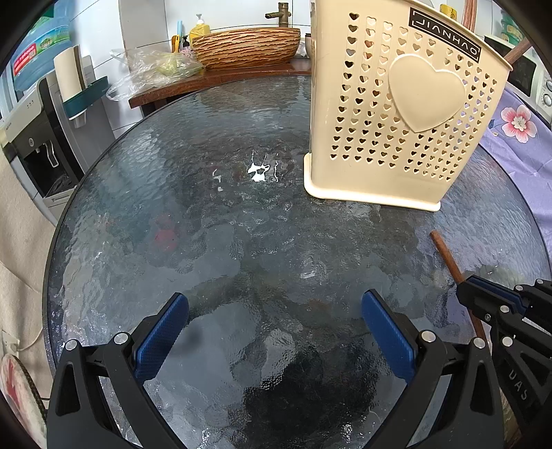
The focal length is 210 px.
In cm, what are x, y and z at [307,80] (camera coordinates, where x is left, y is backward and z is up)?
(-7.5, -40.3, 35.7)

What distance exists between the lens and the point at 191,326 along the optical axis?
10.7 centimetres

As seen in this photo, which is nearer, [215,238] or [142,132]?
[215,238]

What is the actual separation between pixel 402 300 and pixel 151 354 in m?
0.14

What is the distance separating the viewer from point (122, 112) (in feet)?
1.76

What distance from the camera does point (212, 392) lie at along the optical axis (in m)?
0.08

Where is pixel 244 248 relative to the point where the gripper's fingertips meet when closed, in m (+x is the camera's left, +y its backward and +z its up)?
(0.020, -0.007, 0.024)

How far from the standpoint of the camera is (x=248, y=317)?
11.1 cm

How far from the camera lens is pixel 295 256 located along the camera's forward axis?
13.4 centimetres

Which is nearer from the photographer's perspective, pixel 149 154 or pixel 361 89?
pixel 361 89

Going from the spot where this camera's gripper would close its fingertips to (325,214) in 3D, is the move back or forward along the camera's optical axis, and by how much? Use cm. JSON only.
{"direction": "forward", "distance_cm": 2.3}

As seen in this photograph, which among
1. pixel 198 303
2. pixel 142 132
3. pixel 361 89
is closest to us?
pixel 361 89

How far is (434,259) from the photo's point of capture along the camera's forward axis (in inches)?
5.03

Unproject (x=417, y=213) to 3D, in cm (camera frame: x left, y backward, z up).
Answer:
(-12.4, -15.4, 1.6)

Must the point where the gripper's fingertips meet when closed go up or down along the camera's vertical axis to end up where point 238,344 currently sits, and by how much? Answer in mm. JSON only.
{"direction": "down", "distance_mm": 25}

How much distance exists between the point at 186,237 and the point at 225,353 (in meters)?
0.09

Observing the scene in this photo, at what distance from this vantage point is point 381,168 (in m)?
0.13

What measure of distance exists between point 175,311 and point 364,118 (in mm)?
149

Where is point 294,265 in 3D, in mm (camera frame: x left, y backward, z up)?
(-12, -130, -21)

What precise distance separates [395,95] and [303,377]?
160mm

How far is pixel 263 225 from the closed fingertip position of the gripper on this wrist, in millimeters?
44

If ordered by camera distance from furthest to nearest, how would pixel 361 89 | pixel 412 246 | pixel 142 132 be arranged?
1. pixel 142 132
2. pixel 412 246
3. pixel 361 89

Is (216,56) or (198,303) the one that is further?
(216,56)

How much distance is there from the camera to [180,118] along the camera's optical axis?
0.918ft

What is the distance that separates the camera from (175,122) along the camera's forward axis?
0.892ft

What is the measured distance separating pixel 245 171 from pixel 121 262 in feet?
0.43

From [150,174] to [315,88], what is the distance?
0.18 meters
